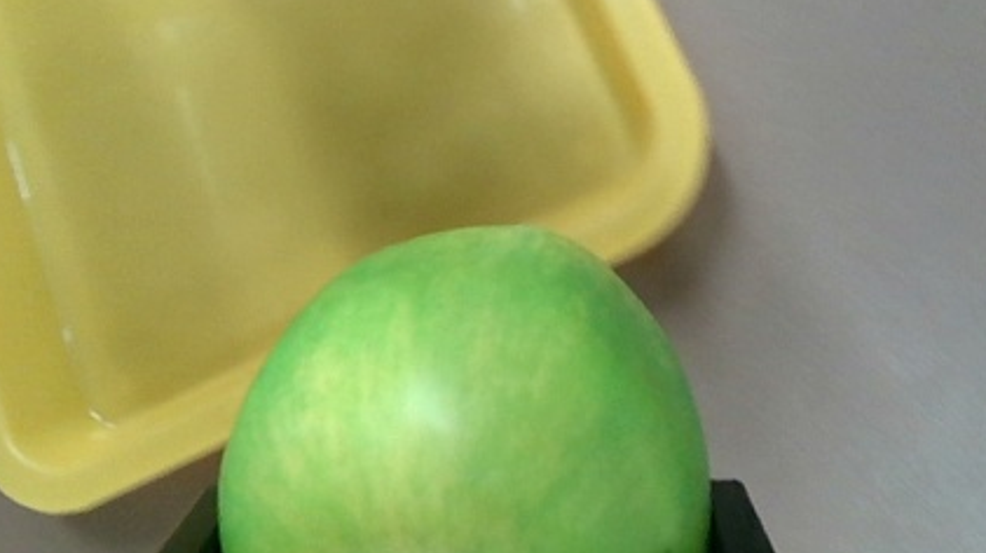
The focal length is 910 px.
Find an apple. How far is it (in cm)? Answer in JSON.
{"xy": [464, 500], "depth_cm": 11.4}
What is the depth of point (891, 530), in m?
0.253
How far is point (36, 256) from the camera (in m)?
0.327
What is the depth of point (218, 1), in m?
0.327
